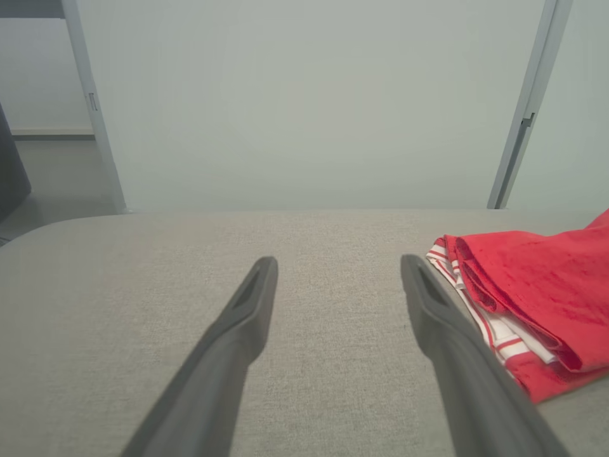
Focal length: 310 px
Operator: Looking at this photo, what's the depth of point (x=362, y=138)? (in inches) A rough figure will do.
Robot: It's 30 in away.
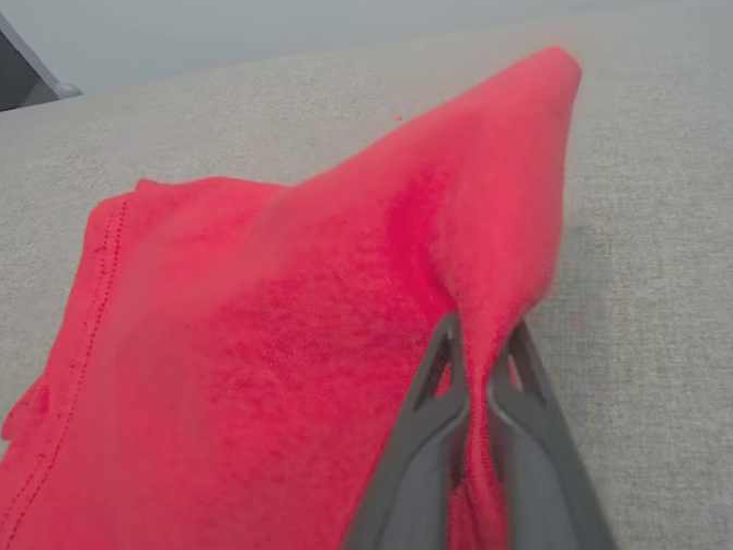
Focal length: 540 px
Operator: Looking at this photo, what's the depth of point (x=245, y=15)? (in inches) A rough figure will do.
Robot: It's 28 in away.
